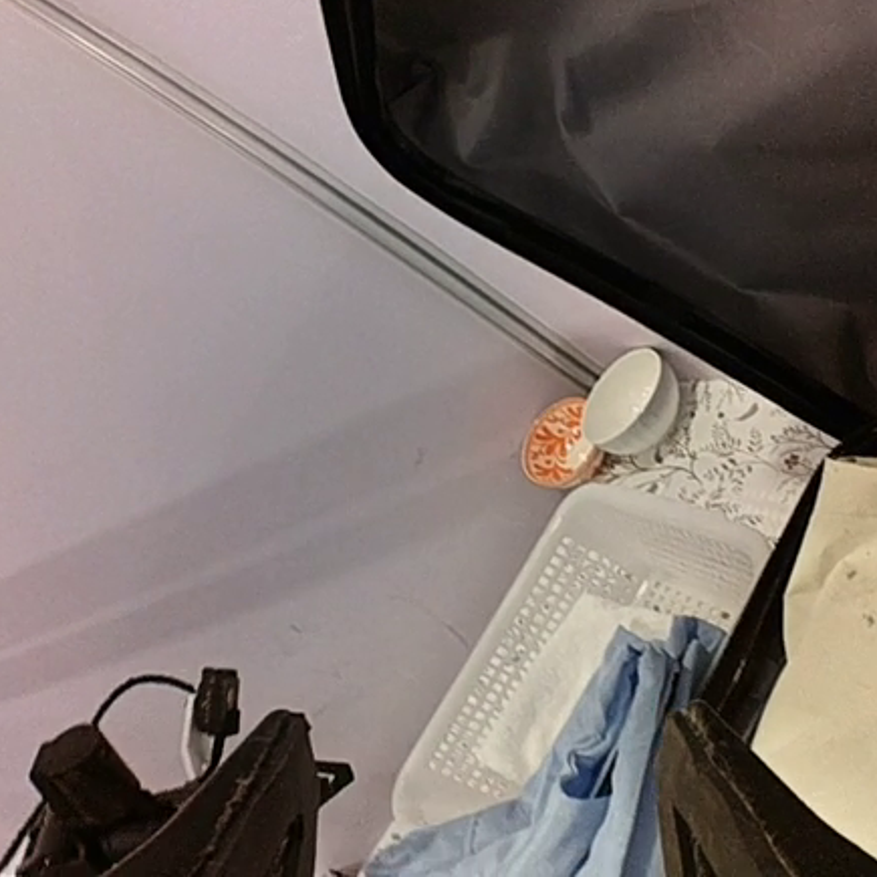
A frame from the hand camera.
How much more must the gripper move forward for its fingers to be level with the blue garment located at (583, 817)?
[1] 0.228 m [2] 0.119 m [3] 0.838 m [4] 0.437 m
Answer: [2]
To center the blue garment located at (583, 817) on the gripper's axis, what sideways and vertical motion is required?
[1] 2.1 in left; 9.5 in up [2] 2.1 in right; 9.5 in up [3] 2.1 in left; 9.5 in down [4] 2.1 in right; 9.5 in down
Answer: [4]
